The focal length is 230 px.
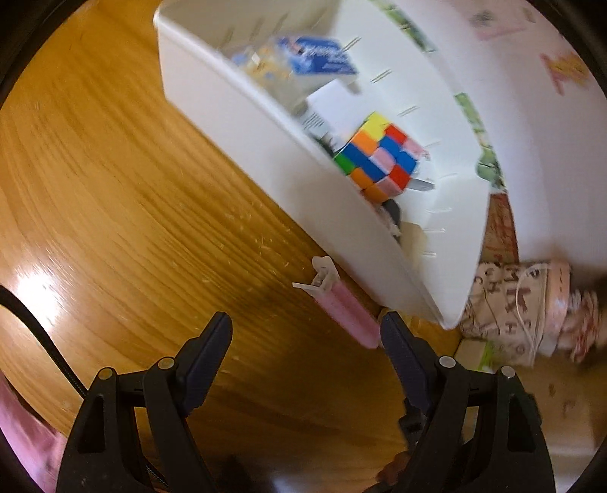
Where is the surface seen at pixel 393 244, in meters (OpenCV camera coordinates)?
(0.048, -0.005, 0.117)

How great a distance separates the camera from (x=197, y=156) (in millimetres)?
148

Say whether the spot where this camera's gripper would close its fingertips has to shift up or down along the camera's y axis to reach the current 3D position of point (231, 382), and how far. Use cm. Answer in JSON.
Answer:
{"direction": "down", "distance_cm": 6.7}

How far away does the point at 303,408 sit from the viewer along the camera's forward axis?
0.189m

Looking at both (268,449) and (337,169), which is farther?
(268,449)

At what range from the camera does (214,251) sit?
0.513 feet

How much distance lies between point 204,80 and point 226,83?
0.020m

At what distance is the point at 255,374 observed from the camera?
16.8cm

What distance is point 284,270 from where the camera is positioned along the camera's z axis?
0.597 ft

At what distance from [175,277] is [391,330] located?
5.42 inches

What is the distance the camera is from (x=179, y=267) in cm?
14.4

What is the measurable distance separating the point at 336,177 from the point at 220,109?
0.253ft

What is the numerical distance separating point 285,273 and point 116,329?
0.458 ft

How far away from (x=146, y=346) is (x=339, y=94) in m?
0.259

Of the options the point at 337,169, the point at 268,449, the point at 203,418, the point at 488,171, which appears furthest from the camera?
the point at 488,171

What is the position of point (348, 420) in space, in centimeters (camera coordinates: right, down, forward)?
(5.2, 19.4, 21.7)

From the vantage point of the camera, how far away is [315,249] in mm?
196

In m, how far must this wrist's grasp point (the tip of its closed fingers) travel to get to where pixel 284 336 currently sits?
0.062

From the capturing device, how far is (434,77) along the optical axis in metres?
0.183

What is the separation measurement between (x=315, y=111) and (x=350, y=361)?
0.765 ft

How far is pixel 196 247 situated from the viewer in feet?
0.492

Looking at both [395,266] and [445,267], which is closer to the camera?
[395,266]

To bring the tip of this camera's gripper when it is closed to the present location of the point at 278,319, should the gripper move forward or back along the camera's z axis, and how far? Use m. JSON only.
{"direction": "forward", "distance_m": 0.048}

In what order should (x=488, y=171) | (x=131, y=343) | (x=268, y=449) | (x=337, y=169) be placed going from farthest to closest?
(x=488, y=171)
(x=268, y=449)
(x=131, y=343)
(x=337, y=169)

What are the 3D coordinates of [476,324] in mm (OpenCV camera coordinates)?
(296, 121, 306)

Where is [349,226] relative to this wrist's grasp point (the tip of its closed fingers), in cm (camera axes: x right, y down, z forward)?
(2.7, -5.1, 0.3)

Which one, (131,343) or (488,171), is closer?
(131,343)
